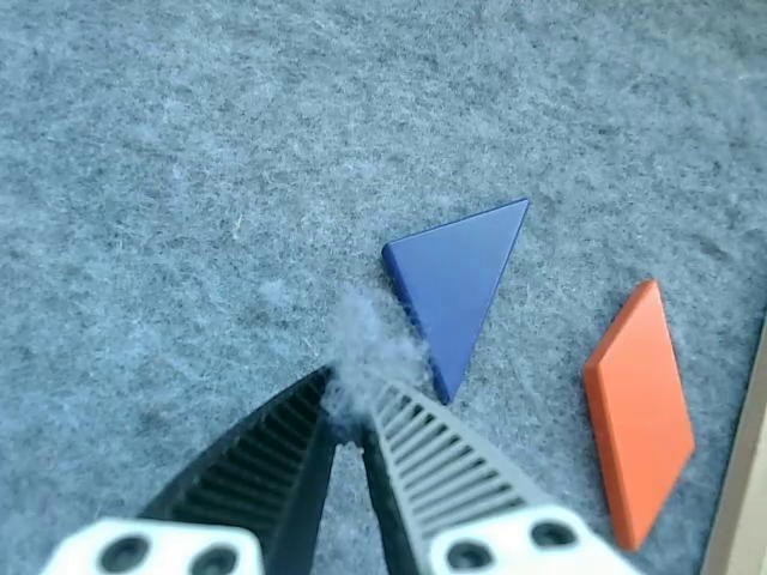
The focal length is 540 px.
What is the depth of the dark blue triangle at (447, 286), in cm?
14.6
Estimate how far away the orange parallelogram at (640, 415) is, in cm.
14.9
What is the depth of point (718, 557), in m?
0.14
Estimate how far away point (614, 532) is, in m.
0.14
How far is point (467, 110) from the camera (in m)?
0.17
